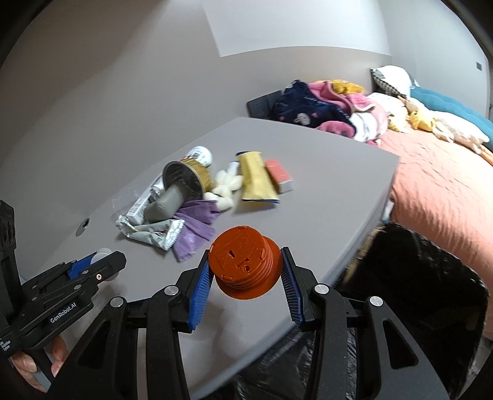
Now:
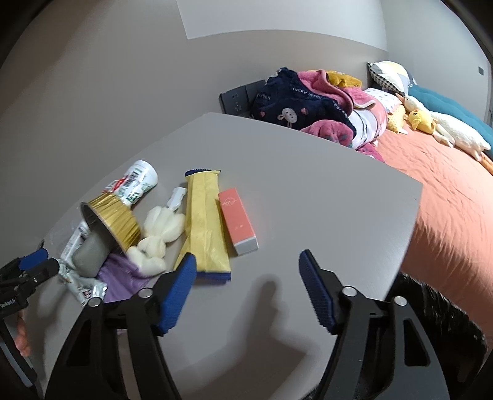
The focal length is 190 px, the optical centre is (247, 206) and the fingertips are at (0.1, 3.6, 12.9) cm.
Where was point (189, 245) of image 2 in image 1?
[252, 186]
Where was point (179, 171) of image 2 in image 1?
[228, 155]
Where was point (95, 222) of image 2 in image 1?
[179, 177]
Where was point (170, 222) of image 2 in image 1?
[234, 178]
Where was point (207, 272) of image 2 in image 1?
[266, 199]
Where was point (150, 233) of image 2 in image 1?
[221, 184]
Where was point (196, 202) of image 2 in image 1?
[251, 166]
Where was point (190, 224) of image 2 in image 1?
[250, 177]
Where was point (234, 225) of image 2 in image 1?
[278, 175]
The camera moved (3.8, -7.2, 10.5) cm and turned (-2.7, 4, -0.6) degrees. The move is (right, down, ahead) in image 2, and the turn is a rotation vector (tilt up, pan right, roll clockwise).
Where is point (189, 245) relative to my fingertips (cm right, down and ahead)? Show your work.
Match in image 1: (252, 186)
Lens distortion: small
Without the rotation = (252, 186) rotated by (2.7, -4, 0.6) degrees = (239, 177)
Disparity in y = 177 - 245 = -68 px
Pixels from centre = 177 - 206 = -29 px
Depth = (focal length × move down - pixels from centre × move ahead) / disparity = (190 × (-7.2) - (-29) × 10.5) / (-68) = (-1368 - (-304.5)) / (-68) = -1063.5 / (-68) = 15.6 cm
Right of the camera ≈ -5.0 cm
Down from the camera ≈ 3.4 cm
Offset = (right, down, depth) - fingertips = (-5.0, 3.4, 15.6) - (0.1, 3.6, 12.9) = (-5.1, -0.2, 2.7) cm
Is that point where the fingertips would close? no
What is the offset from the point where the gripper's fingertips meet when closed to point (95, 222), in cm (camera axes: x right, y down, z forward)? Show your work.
Match in image 1: (179, 177)
Lens distortion: too large to triangulate
Depth ≈ 16.0 cm
Right of the camera ≈ -16.8 cm
Down from the camera ≈ 1.8 cm
Offset = (right, down, depth) - fingertips = (-16.8, 1.8, 16.0) - (0.1, 3.6, 12.9) = (-16.9, -1.8, 3.1) cm
Is that point where the fingertips would close? no
